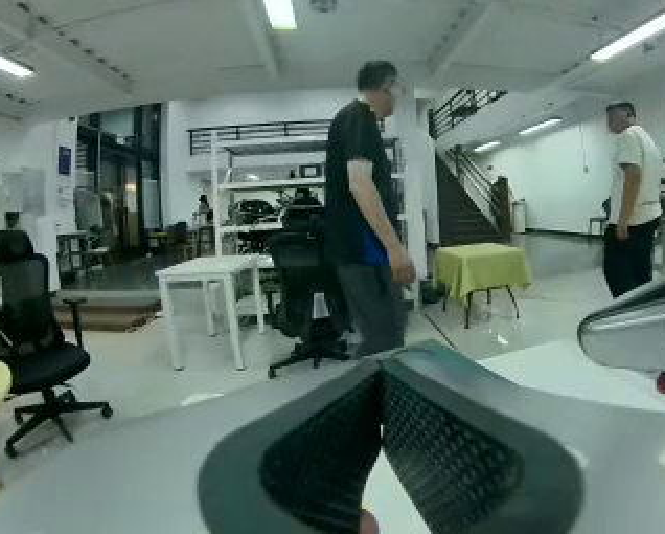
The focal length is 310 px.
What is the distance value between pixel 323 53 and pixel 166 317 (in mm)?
3014

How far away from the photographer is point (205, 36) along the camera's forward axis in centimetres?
252.4

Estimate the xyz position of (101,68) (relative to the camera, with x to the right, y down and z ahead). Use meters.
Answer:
(-2.656, -2.040, 2.734)

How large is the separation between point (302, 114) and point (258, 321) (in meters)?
3.746

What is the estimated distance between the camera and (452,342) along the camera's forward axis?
96.61 inches

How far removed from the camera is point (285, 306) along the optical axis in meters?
1.956

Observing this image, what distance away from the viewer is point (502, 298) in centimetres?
323.9

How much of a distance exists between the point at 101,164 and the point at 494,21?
6478 mm

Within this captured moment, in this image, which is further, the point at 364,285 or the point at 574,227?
the point at 574,227

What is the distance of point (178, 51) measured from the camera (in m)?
2.732

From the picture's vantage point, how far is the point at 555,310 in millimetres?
2646

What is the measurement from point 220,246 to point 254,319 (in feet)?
2.870

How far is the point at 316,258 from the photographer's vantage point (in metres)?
1.846

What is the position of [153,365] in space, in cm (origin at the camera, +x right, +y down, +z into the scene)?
(-144.8, 82.1, 246.4)

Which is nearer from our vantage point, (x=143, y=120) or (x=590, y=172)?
(x=590, y=172)

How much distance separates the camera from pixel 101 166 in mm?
5046

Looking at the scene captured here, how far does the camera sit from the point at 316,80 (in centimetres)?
334.3

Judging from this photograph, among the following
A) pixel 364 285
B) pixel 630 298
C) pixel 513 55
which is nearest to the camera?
pixel 630 298

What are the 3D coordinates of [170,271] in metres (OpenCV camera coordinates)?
(-1.232, 0.057, 2.350)

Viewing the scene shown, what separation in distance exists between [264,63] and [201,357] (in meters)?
3.130

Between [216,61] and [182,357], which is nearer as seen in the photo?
[182,357]

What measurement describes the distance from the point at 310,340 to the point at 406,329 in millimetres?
1185

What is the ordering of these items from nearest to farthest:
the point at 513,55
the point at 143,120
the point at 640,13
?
the point at 640,13
the point at 513,55
the point at 143,120
